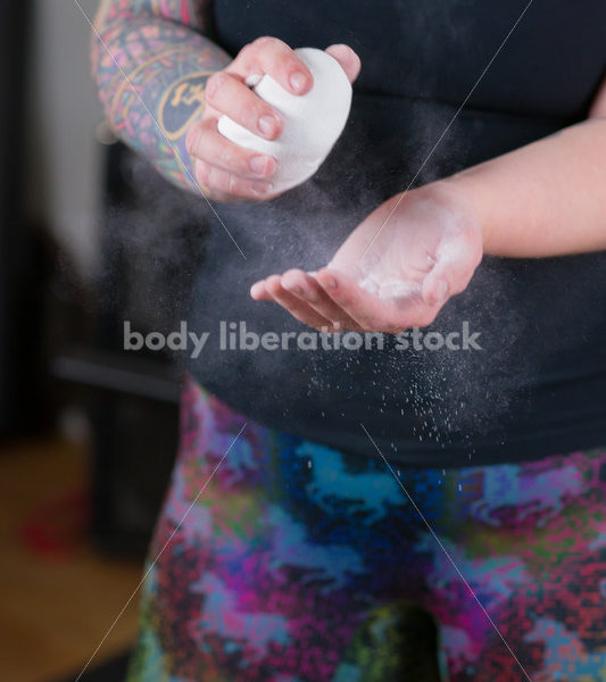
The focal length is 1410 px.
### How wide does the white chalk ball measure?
approximately 0.072 metres

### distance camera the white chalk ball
approximately 0.751 metres

